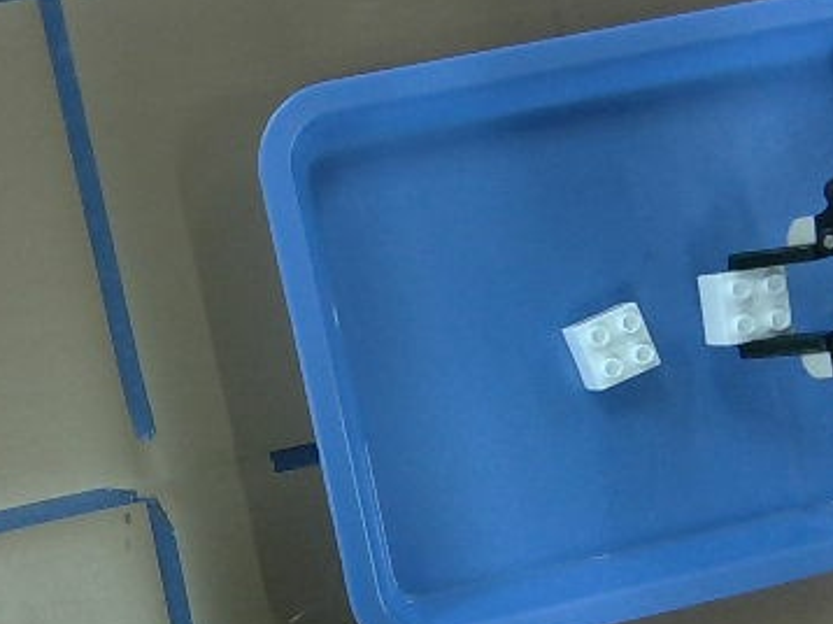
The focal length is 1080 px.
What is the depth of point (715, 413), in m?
0.529
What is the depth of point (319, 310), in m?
0.479
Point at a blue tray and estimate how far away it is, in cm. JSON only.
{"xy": [478, 201], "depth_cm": 51.7}
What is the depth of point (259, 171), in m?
0.508
